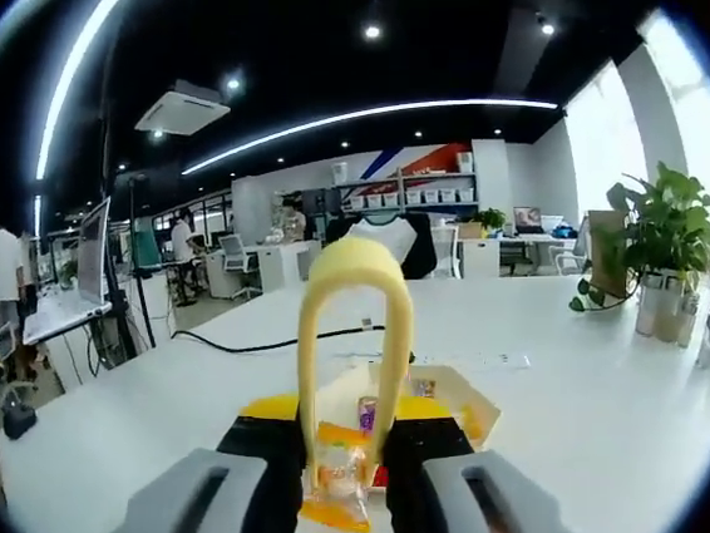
- Report the depth value at the spot at pixel 430,378.
- about 0.31 metres
- Let me know the depth of the tray @ 455,401.
- about 0.27 metres
- Please tell me whether the spot at pixel 200,191 or the spot at pixel 502,226 is farther from the camera.
- the spot at pixel 200,191
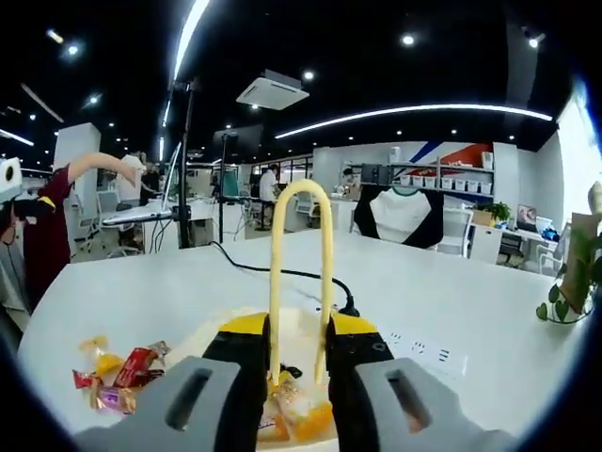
- Report the depth value at the spot at pixel 402,175.
- about 4.45 metres
- Let me know the depth of the spot at pixel 261,88.
- about 2.44 metres
- Please tell me whether the spot at pixel 365,328 or the spot at pixel 350,218 is farther from the camera.
- the spot at pixel 350,218
